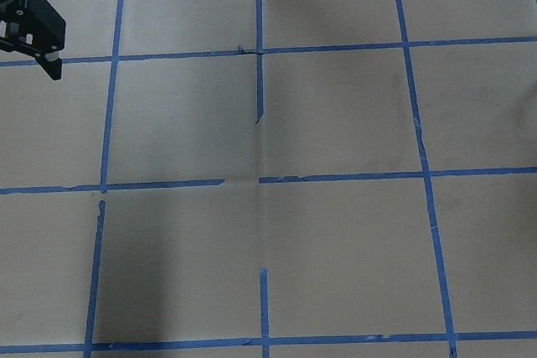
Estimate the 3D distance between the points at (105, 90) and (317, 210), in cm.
40.5
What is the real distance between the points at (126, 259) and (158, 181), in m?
0.13
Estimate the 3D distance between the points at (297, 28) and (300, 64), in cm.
7.2
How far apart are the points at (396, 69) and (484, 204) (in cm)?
26.0
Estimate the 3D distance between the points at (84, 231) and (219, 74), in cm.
33.5
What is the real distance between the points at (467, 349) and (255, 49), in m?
0.57
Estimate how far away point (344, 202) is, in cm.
86.3
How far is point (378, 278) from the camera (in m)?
0.81
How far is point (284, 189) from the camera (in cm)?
87.3
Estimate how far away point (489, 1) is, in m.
0.99
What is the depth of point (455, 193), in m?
0.86
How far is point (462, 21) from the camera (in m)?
0.99
